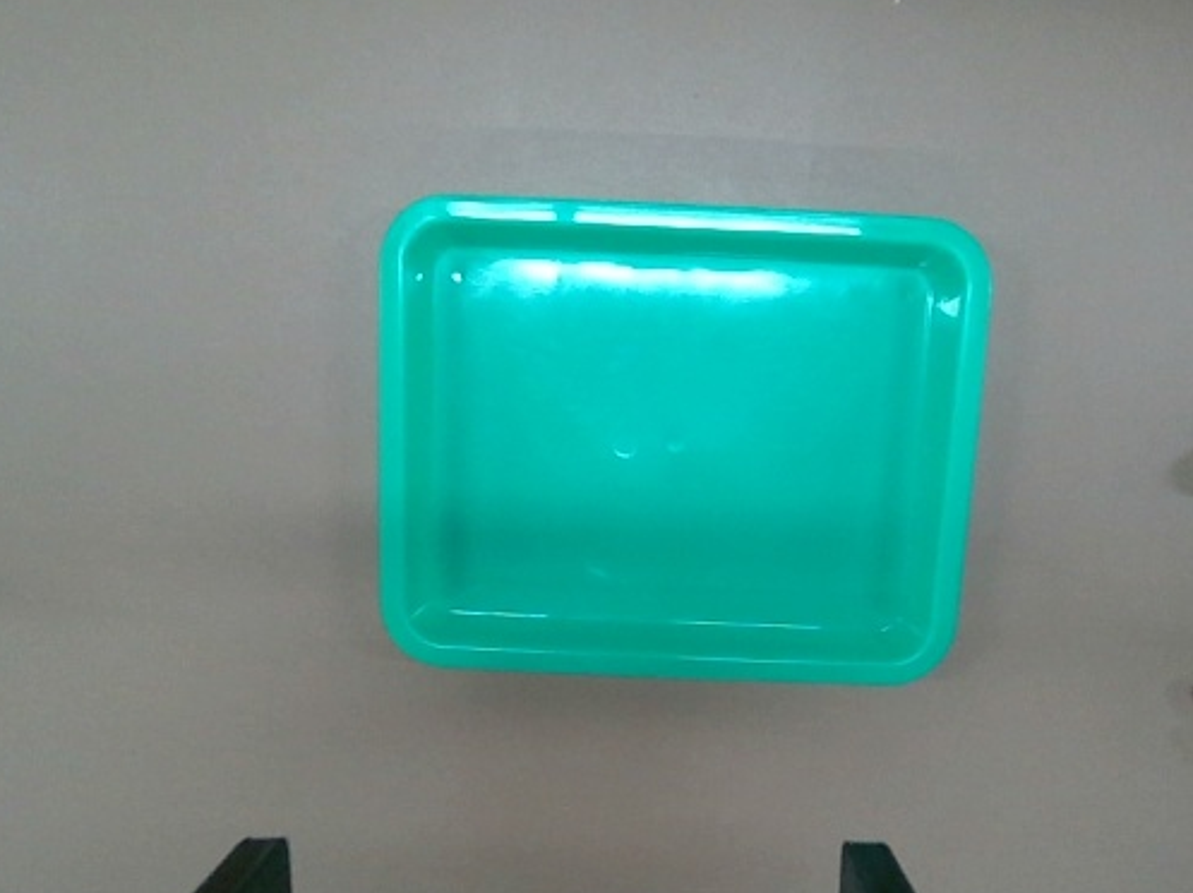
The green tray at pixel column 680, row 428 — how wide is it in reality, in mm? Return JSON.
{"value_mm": 330}
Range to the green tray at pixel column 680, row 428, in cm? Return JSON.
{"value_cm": 54.6}
